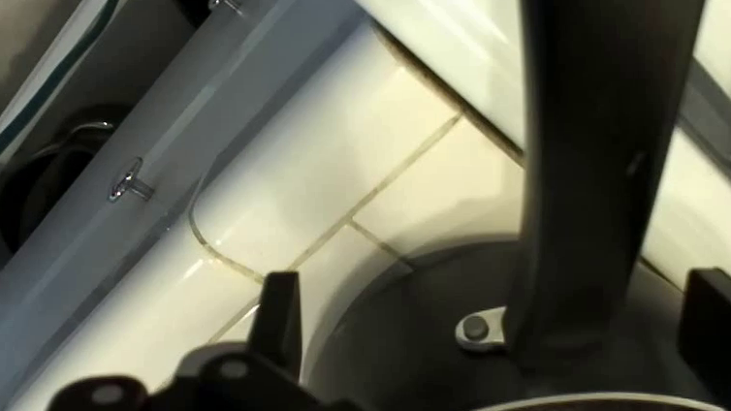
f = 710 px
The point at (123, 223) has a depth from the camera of 42 cm.
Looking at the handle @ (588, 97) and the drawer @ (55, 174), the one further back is the drawer.
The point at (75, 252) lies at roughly 51 cm from the camera.
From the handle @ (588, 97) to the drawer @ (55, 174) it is 91 cm.
